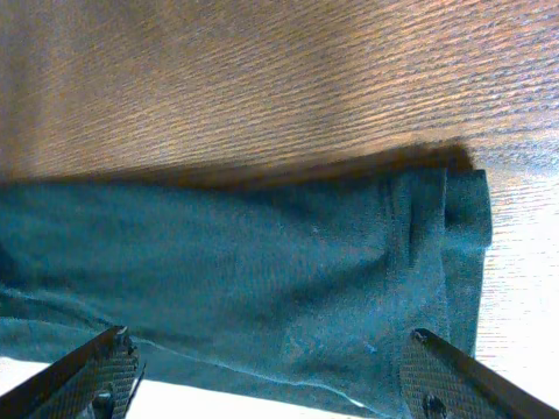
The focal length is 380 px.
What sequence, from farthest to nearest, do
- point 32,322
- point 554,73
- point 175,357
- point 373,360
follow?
1. point 32,322
2. point 175,357
3. point 373,360
4. point 554,73

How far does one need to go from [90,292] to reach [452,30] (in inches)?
10.15

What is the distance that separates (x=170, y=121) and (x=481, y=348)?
184 millimetres

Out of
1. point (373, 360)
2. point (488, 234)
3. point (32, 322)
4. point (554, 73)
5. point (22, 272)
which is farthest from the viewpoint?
point (32, 322)

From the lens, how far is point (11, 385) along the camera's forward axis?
1.264ft

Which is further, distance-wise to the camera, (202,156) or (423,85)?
(202,156)

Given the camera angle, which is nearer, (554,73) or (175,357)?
(554,73)

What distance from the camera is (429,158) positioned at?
0.152 m

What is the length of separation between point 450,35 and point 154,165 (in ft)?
0.510

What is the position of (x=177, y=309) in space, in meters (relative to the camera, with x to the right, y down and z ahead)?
(-0.062, 0.060, 0.227)

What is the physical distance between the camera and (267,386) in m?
0.226

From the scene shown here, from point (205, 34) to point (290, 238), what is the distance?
0.336 feet

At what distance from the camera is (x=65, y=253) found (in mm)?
255

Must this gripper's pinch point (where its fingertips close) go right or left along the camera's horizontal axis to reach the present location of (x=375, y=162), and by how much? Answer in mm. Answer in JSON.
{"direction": "right", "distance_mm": 44}

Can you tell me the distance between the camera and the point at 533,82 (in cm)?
13.1

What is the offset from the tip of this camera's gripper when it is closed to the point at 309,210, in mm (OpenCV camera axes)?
(16, -34, 77)

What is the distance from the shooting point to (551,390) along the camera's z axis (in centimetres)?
16.3

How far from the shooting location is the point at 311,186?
17.4 cm

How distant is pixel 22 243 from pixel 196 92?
7.46 inches

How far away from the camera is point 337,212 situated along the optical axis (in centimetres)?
16.6

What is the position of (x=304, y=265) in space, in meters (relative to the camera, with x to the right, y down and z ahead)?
(0.012, 0.027, 0.181)

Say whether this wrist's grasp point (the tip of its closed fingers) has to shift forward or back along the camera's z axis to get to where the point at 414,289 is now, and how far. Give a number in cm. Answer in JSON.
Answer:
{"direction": "forward", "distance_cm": 6.8}

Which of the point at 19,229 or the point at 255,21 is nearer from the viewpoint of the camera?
the point at 255,21

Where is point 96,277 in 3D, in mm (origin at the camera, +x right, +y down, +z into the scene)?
(-124, 46, 250)

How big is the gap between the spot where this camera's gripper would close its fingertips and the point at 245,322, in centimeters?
11.7

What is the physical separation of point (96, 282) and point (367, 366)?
18.2 cm

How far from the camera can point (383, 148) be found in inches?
6.22
